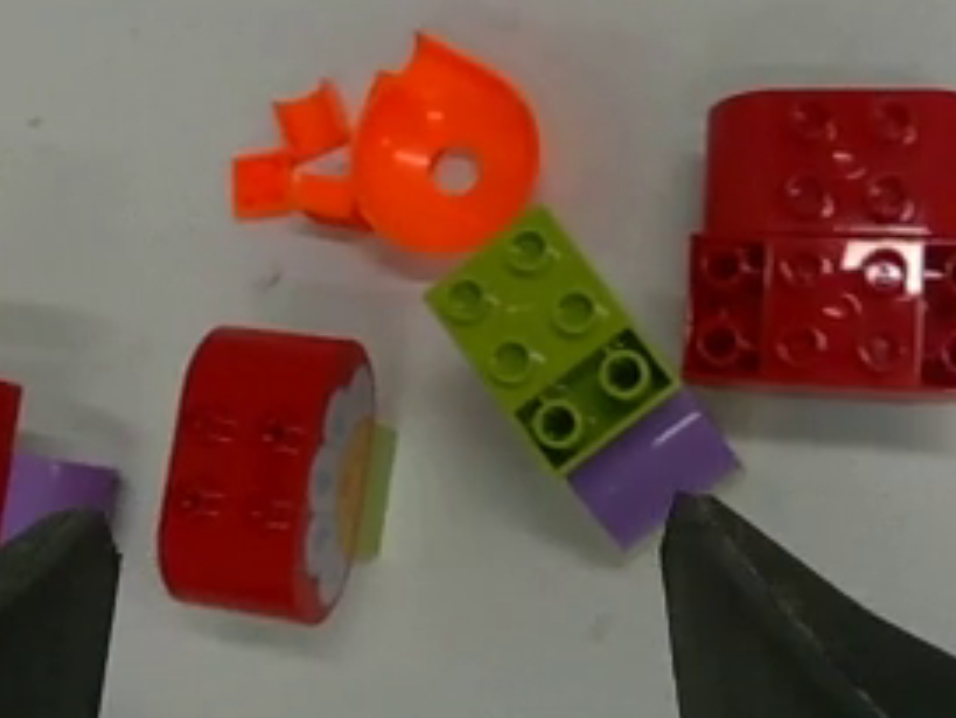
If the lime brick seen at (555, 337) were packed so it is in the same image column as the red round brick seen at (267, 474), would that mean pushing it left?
yes
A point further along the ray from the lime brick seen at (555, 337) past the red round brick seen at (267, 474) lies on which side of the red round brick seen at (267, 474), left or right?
left
